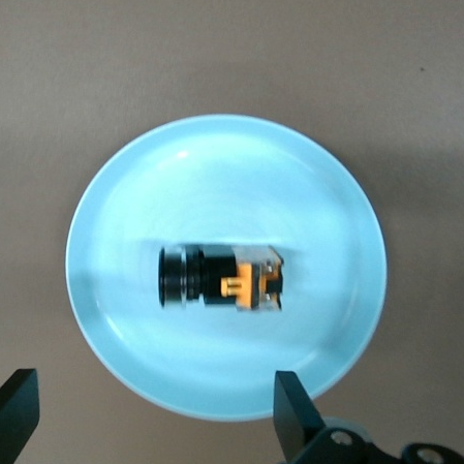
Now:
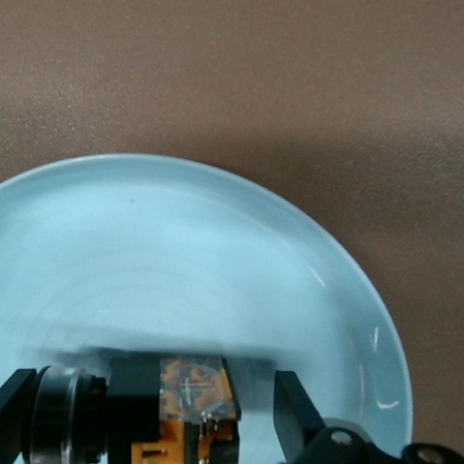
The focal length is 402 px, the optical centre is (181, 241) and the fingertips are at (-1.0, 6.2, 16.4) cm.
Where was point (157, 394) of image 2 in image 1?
[234, 255]
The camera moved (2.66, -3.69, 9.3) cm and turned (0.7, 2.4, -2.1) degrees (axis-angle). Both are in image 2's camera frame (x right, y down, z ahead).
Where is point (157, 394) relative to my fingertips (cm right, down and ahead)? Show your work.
Same point in image 1: (234, 255)
Lens distortion: small
Corrected for the turn = (234, 255) rotated by (-0.7, -2.4, 2.1) degrees = (216, 261)
Parallax in y = 261 - 394 = -133 px
Pixels from centre = 261 - 241 = 20 px
Depth = (focal length * move down - pixels from centre * move ahead) / parallax = (402 * (-3.69) - 20 * 9.3) / (-133) = (-1483.38 - 186) / (-133) = -1669.38 / (-133) = 12.6 cm
Right of the camera = (x - centre x) * depth / focal length = (157 - 181) * 12.6 / 402 = -0.8 cm
Down from the camera = (y - centre y) * depth / focal length = (394 - 241) * 12.6 / 402 = 4.8 cm
Offset = (right, down, depth) - fingertips = (-0.8, 4.8, 12.6) - (-1.0, 6.2, 16.4) = (0.2, -1.4, -3.8) cm
Between the fingers? maybe
